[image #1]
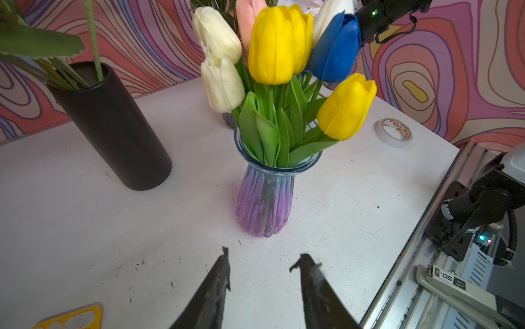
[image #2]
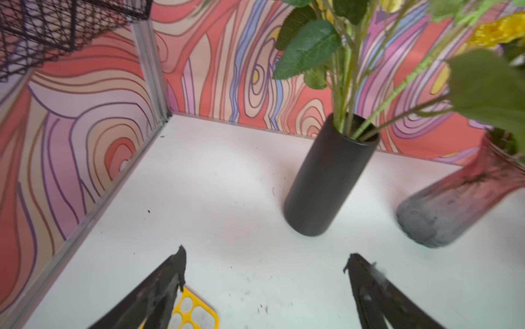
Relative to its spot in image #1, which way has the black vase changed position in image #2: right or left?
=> right
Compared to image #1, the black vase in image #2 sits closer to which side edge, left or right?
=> right
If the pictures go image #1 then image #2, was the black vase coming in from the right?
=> no
